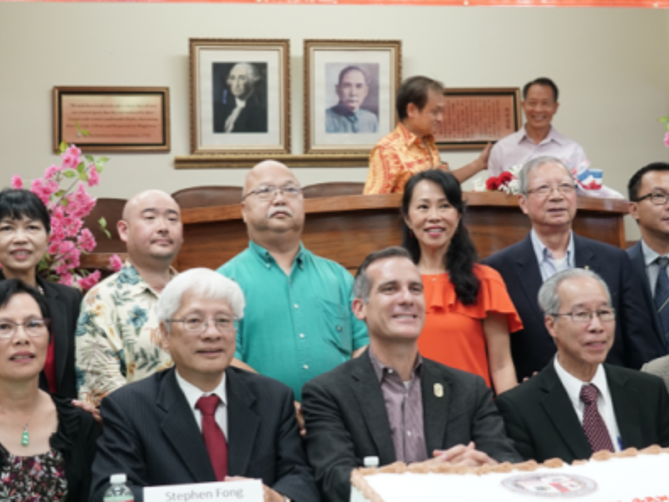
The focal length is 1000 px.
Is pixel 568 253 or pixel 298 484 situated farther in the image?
pixel 568 253

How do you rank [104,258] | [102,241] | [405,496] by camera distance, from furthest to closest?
[102,241] → [104,258] → [405,496]

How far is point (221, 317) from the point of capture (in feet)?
8.78

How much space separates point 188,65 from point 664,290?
5.11 meters

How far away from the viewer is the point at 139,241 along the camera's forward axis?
3424 mm

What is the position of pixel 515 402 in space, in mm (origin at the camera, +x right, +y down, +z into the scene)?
(526, 440, 2901)

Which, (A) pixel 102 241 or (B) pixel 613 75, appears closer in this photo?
(A) pixel 102 241

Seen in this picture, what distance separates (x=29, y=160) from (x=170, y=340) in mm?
5563

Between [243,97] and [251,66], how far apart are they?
253 mm

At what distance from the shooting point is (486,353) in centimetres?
337

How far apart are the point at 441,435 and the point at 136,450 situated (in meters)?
0.82

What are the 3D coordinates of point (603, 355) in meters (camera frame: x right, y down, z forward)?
(0.79, 0.30, 2.92)

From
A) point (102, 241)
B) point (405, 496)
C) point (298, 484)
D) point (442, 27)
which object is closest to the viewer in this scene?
point (405, 496)

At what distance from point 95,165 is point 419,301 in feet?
7.56

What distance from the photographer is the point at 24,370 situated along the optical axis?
2641mm

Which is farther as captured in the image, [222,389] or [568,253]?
[568,253]

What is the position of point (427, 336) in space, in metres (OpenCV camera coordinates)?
(0.31, 0.28, 3.28)

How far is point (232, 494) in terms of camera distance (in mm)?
2193

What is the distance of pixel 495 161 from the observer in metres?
6.52

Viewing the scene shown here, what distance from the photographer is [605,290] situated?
9.88ft

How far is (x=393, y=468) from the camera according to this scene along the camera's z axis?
86.4 inches

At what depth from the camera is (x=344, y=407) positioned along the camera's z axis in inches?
107

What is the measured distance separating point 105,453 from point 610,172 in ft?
21.5
